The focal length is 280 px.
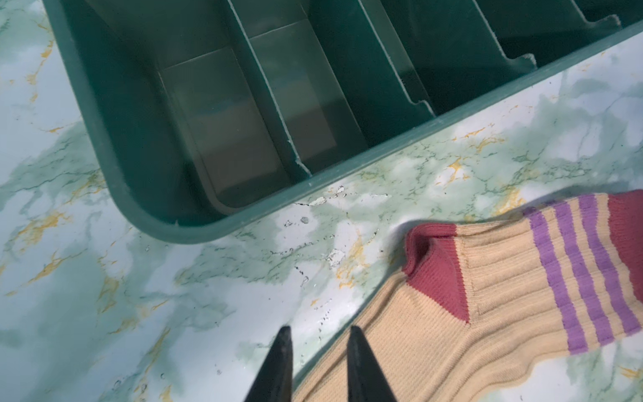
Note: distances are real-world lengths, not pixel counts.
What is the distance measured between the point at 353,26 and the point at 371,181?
92 millimetres

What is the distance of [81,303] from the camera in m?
0.162

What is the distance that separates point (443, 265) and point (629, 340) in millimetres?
153

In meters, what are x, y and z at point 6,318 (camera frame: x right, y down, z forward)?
(-0.173, 0.060, 0.156)

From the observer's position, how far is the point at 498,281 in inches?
7.51

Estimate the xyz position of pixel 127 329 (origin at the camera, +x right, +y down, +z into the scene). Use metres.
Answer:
(-0.111, 0.068, 0.164)

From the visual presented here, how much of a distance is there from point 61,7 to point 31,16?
0.133 meters

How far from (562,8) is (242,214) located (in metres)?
0.208

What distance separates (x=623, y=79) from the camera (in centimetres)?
23.7

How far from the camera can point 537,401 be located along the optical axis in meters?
0.194

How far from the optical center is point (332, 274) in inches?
7.26

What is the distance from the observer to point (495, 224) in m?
0.203

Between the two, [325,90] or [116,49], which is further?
[325,90]

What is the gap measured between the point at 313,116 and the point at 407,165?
0.074 meters

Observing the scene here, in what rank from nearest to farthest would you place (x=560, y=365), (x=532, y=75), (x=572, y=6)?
(x=532, y=75) → (x=572, y=6) → (x=560, y=365)

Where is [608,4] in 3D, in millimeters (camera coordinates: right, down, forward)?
(190, -122, 179)

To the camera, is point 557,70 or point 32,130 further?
point 32,130

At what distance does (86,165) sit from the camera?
0.170m

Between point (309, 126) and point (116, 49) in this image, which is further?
point (309, 126)

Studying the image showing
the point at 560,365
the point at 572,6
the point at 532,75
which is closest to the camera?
the point at 532,75

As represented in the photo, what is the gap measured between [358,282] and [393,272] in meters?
0.025

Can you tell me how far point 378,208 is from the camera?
194 millimetres

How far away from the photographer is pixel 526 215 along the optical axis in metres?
0.207
